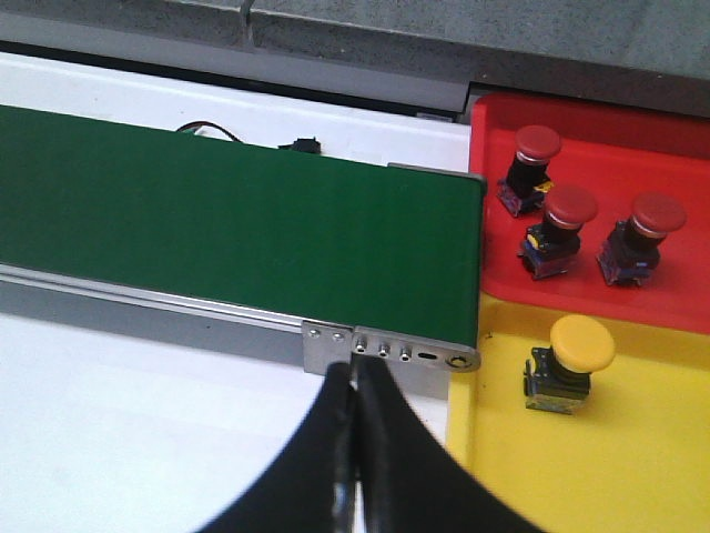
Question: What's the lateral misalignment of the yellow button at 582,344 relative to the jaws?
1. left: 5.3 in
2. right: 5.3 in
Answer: 2

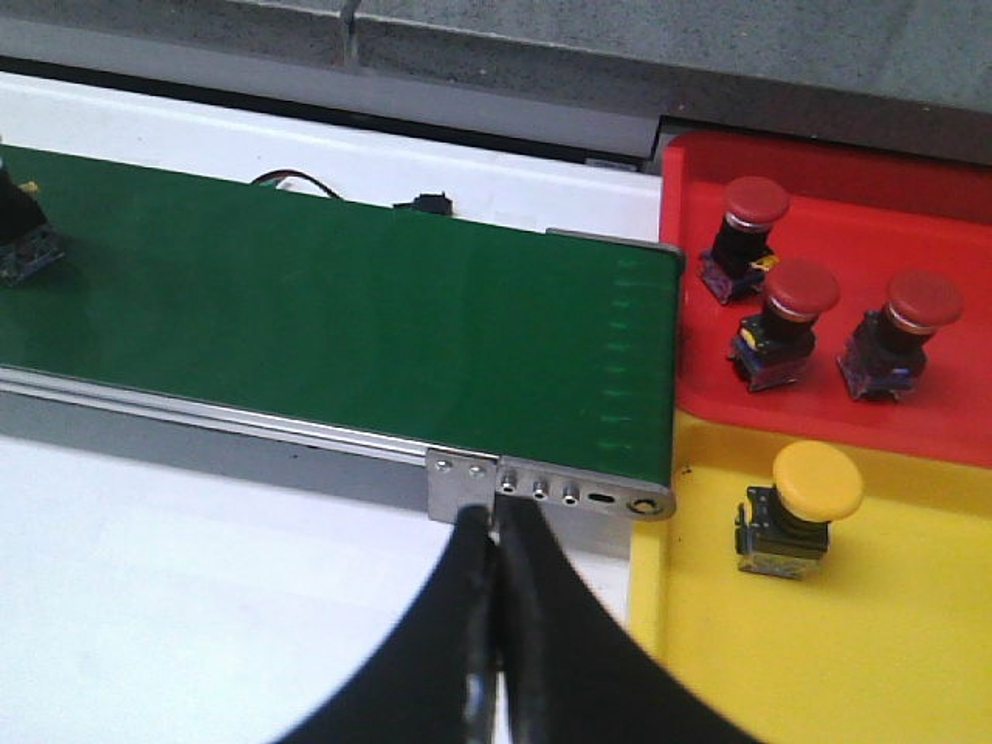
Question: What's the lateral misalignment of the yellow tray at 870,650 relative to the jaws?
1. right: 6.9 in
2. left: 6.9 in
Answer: 1

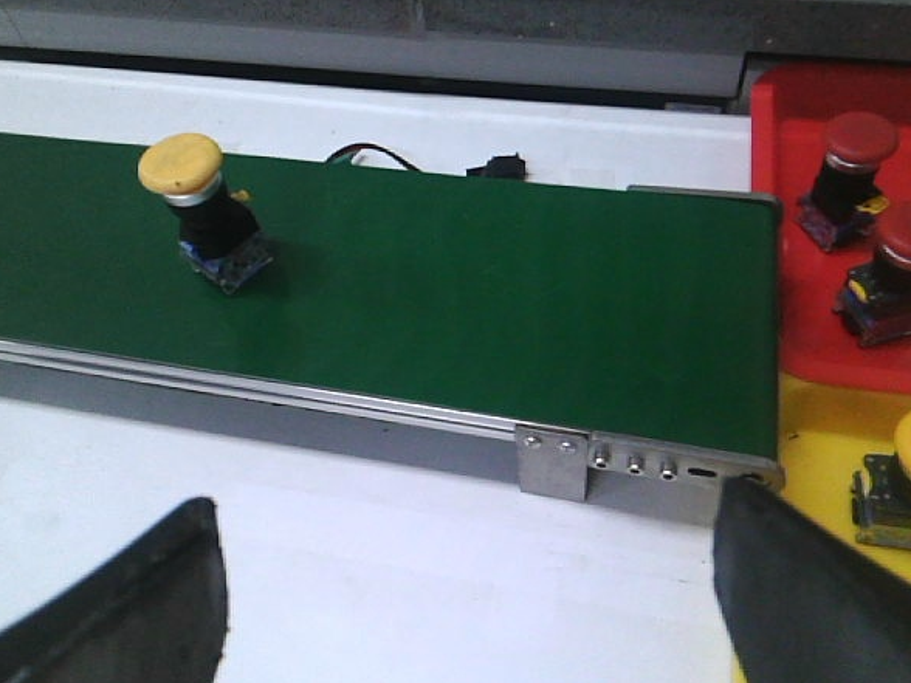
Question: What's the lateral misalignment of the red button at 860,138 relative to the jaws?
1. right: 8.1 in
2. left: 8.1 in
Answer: 1

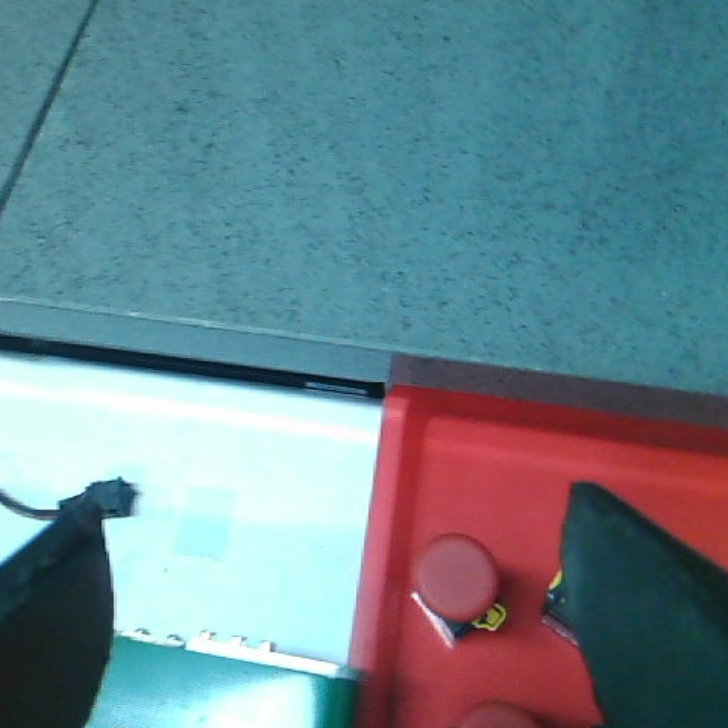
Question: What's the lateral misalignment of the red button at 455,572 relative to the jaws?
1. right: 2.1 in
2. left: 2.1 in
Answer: 1

